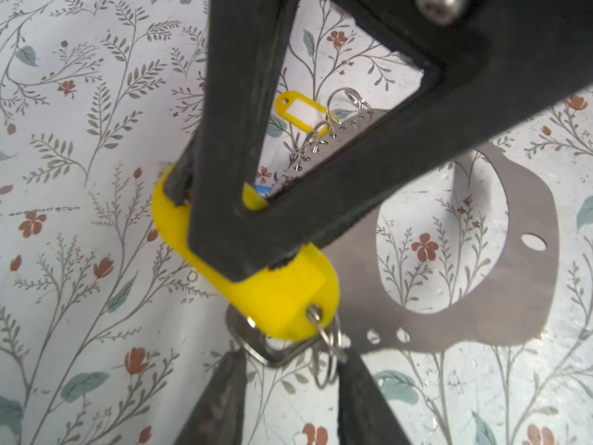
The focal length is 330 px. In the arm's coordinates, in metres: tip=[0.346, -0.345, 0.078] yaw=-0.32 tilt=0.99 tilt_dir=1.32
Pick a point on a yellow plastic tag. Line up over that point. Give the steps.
Yellow plastic tag: at (273, 296)
Spot straight below the gripper: (303, 374)
Gap right in the image ≈ 0.000 m
Gap up in the image ≈ 0.013 m
Image right, in the arm's axes = (cos(yaw), sin(yaw)) = (cos(-0.32), sin(-0.32)) = (0.949, -0.315)
Image up, in the arm's axes = (-sin(yaw), cos(yaw)) = (0.315, 0.949)
Move = gap right × image right + gap up × image up = 0.000 × (0.949, -0.315) + 0.013 × (0.315, 0.949) = (0.004, 0.012) m
Goal = tip + move = (0.346, -0.345) + (0.004, 0.012) = (0.350, -0.333) m
Length of the move = √(0.004² + 0.012²) = 0.013 m
Lined up before the move (within 0.02 m)? 0.013 < 0.02, so yes
